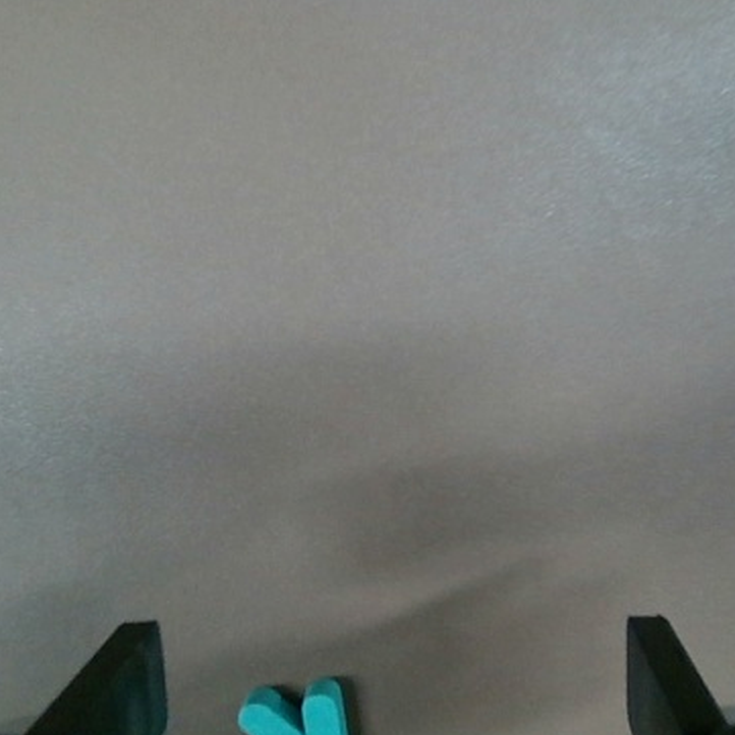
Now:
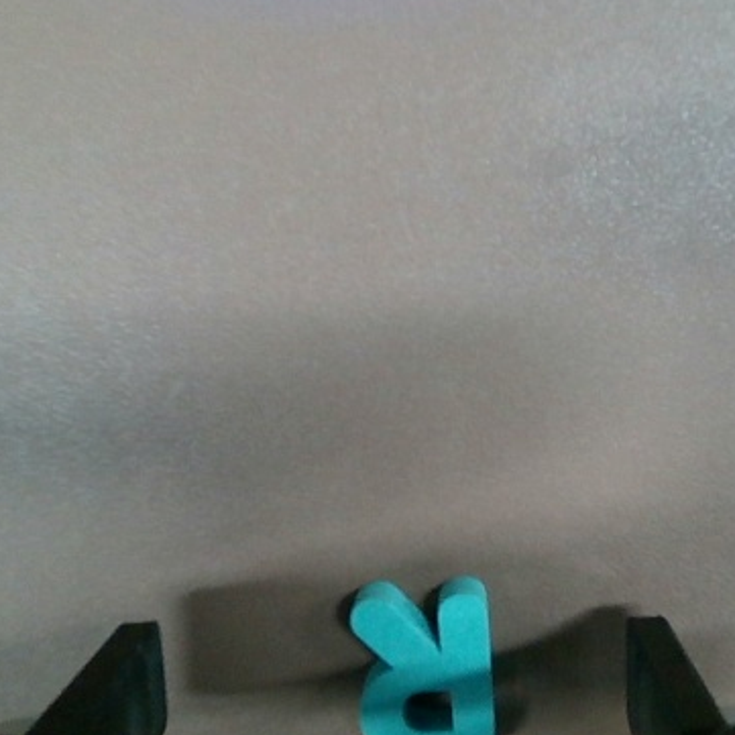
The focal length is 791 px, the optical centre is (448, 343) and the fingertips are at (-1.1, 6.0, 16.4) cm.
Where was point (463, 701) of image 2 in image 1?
out of view
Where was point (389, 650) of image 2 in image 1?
out of view
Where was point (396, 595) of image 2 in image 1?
[273, 697]
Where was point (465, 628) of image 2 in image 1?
[322, 719]
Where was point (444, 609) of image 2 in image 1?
[307, 706]
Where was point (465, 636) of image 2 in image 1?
[322, 725]
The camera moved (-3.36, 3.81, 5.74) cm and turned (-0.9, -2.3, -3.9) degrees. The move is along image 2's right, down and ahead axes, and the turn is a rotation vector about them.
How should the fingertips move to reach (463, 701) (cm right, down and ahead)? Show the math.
Same point in image 1: out of view, so can't triangulate
Depth by eye ~ 14.7 cm
Right of the camera = (x - centre x) * depth / focal length = (463 - 448) * 14.7 / 791 = 0.3 cm
Down from the camera = (y - centre y) * depth / focal length = (701 - 343) * 14.7 / 791 = 6.7 cm
From the fingertips = (right, down, depth) - fingertips = (0.3, 6.7, 14.7) - (-1.1, 6.0, 16.4) = (1.4, 0.7, -1.7) cm
Would the fingertips close on that exact spot? yes
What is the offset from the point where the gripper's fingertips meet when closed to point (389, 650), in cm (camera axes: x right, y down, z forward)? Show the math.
Same point in image 1: out of view, so can't triangulate
Depth by eye ~ 14.6 cm
Right of the camera = (x - centre x) * depth / focal length = (389 - 448) * 14.6 / 791 = -1.1 cm
Down from the camera = (y - centre y) * depth / focal length = (650 - 343) * 14.6 / 791 = 5.7 cm
From the fingertips = (right, down, depth) - fingertips = (-1.1, 5.7, 14.6) - (-1.1, 6.0, 16.4) = (0.0, -0.3, -1.8) cm
Would the fingertips close on that exact spot? yes
